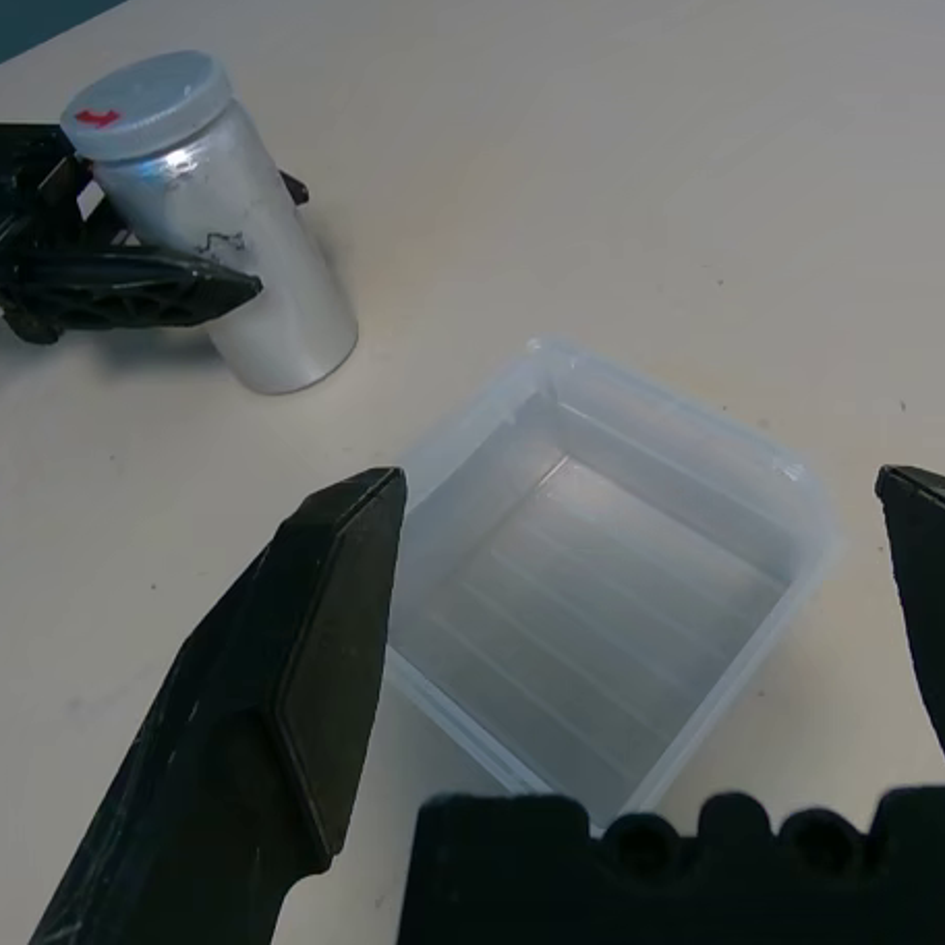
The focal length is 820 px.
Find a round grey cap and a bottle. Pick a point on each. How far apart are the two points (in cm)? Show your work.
Round grey cap: pixel (150, 104), depth ≈ 24.6 cm
Bottle: pixel (168, 141), depth ≈ 24.7 cm
Gap in the image plane ≈ 1.2 cm
Depth gap = 24.7 - 24.6 = 0.1 cm
Distance = √(gap in the image plane² + depth gap²) = √(1.2² + 0.1²) = 1.2 cm
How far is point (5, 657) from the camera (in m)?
0.260
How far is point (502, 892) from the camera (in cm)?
5.8
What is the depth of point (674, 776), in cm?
19.6
